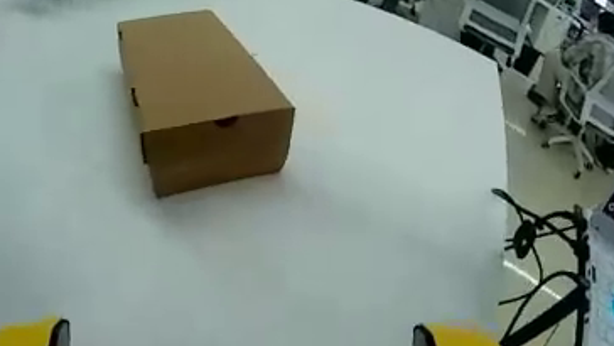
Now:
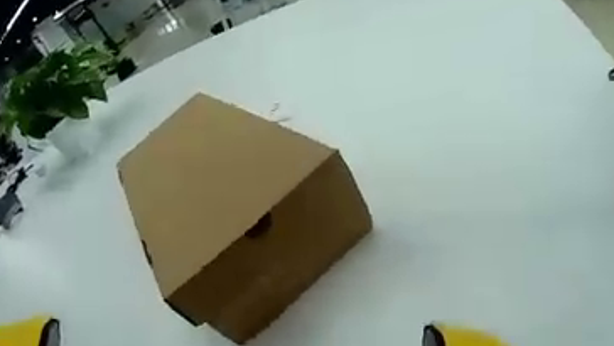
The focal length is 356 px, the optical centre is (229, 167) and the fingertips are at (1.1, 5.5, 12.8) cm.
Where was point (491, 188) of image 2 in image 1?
[372, 196]
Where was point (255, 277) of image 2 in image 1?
[203, 154]
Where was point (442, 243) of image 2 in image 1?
[323, 207]
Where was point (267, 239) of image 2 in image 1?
[225, 133]
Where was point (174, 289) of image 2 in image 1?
[151, 129]
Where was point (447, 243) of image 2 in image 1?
[326, 209]
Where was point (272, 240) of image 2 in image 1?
[227, 136]
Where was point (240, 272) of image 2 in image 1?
[195, 143]
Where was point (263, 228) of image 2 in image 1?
[227, 125]
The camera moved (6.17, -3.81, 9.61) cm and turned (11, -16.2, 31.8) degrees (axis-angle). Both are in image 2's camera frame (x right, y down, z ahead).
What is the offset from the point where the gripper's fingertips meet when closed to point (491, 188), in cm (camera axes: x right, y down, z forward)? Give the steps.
Match in image 1: (372, 196)
Lens distortion: too large to triangulate
Estimated depth ≈ 23.5 cm
Right of the camera ≈ 21.6 cm
Down from the camera ≈ 1.7 cm
Offset = (right, down, depth) - fingertips = (21.6, 1.7, 23.5) - (1.1, 5.5, 12.8) = (20.5, -3.8, 10.7) cm
Between the fingers? no
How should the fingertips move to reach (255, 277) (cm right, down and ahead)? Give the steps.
Match in image 1: (203, 154)
Lens distortion: small
Without the rotation = (203, 154) rotated by (-11, 16.2, -31.8) degrees = (316, 208)
Parallax in y = 208 - 277 = -69 px
Pixels from centre = 208 - 167 = 41 px
Depth = (focal length * move down - pixels from centre * move ahead) / parallax = (356 * (-3.81) - 41 * 9.61) / (-69) = (-1356.36 - 394.01) / (-69) = -1750.37 / (-69) = 25.4 cm
Right of the camera ≈ 1.9 cm
Down from the camera ≈ 8.2 cm
Offset = (right, down, depth) - fingertips = (1.9, 8.2, 25.4) - (1.1, 5.5, 12.8) = (0.8, 2.7, 12.6) cm
Between the fingers? no
